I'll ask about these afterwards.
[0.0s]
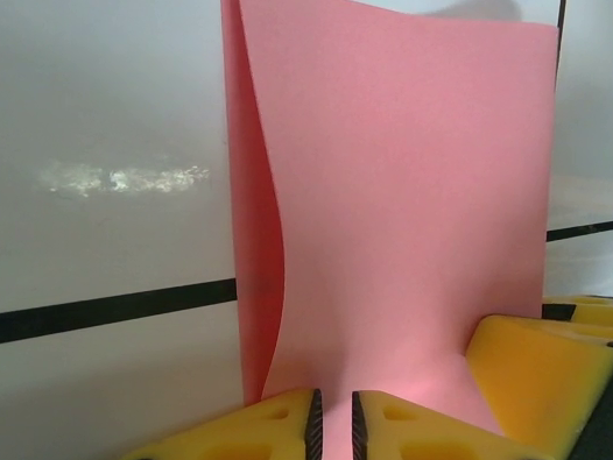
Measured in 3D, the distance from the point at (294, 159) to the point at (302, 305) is 0.028 m.
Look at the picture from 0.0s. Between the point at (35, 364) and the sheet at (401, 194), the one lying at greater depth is the sheet at (401, 194).
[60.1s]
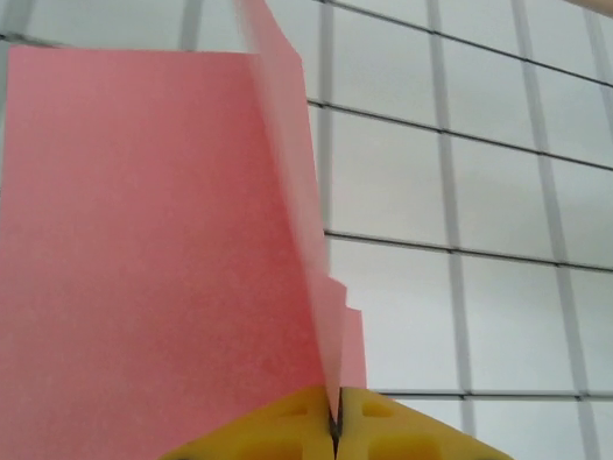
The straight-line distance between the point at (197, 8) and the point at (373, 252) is 0.213 m.
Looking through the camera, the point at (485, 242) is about 0.340 m away.
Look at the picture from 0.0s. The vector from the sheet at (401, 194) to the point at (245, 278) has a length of 0.042 m.
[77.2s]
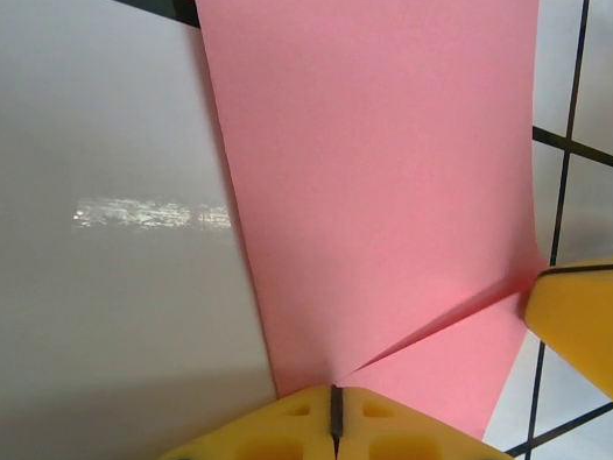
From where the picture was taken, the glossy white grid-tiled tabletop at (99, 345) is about 0.068 m away.
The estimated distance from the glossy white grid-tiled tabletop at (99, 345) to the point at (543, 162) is 0.128 m.
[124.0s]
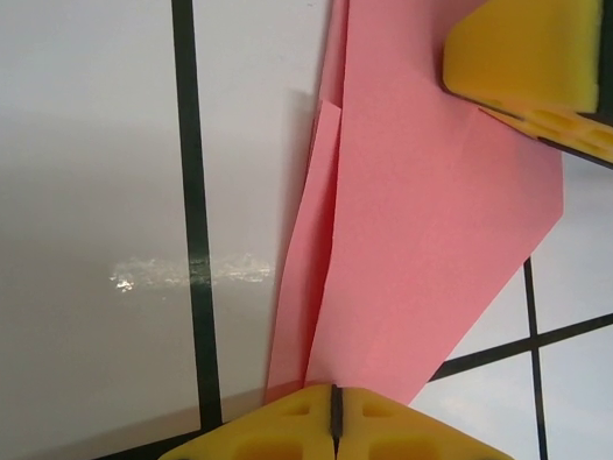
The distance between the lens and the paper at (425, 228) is 0.115 m.
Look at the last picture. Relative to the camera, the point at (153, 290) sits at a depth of 0.081 m.
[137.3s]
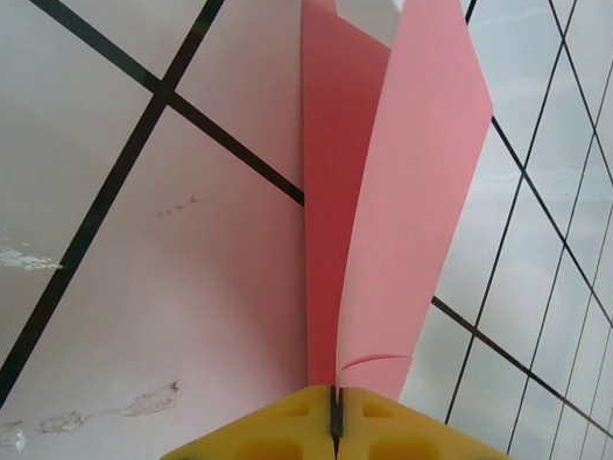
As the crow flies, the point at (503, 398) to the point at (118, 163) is 0.268 m.
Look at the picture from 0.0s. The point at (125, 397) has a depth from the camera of 0.070 m.
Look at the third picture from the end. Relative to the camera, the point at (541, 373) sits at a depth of 0.148 m.
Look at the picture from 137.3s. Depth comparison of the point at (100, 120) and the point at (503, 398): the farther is the point at (503, 398).
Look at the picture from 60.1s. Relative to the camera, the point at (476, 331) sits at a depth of 0.312 m.
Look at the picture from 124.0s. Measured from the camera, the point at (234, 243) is 0.089 m away.
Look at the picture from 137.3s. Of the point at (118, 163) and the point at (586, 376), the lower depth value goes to the point at (118, 163).
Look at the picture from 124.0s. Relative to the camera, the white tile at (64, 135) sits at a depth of 0.076 m.
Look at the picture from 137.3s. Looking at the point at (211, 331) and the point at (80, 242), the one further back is the point at (211, 331).
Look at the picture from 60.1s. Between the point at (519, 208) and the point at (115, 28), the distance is 0.321 m.
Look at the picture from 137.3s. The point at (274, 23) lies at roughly 0.136 m from the camera.
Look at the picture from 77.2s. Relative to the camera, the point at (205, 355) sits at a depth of 0.078 m.
